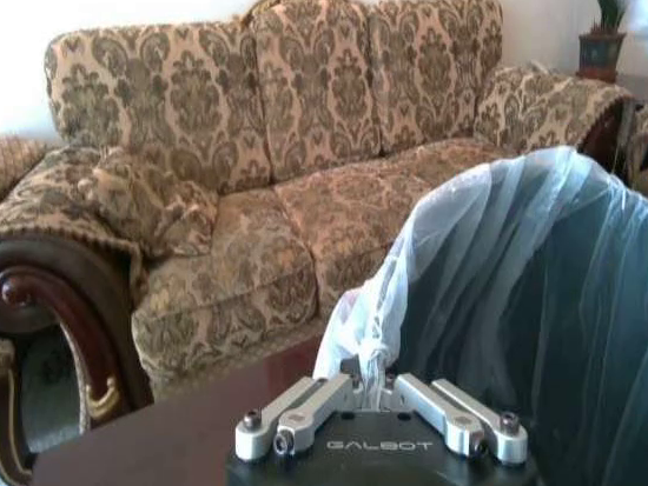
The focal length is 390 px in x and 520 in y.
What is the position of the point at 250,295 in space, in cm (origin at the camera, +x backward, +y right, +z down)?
(-114.0, -21.5, 11.6)

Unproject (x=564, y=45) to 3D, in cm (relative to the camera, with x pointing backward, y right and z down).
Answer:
(-246.7, 162.3, -100.2)

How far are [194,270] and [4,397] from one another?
0.599 m

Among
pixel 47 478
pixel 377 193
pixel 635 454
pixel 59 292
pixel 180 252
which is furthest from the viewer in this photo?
pixel 377 193

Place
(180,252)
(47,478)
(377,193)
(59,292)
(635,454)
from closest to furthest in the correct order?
(635,454) < (47,478) < (59,292) < (180,252) < (377,193)

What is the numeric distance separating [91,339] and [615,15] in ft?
9.676

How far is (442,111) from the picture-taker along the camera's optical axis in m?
1.863

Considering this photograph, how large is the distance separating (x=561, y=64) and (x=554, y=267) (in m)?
2.786

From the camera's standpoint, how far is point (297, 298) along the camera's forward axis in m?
1.194

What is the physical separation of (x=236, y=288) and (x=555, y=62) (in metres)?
2.447

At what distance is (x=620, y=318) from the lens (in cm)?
24.6

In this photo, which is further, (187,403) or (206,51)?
(206,51)

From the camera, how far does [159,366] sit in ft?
3.677

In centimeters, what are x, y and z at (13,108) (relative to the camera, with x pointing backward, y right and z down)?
(-163.1, -126.1, -41.0)

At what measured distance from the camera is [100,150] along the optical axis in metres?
1.409

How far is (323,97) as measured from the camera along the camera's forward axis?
1.701 metres

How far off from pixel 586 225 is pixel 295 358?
61.6cm

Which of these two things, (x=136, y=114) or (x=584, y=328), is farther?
(x=136, y=114)

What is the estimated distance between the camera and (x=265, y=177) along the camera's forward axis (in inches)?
65.71

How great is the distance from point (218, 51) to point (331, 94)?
48.8cm

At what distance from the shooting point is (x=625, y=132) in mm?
1521

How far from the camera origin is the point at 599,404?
261mm
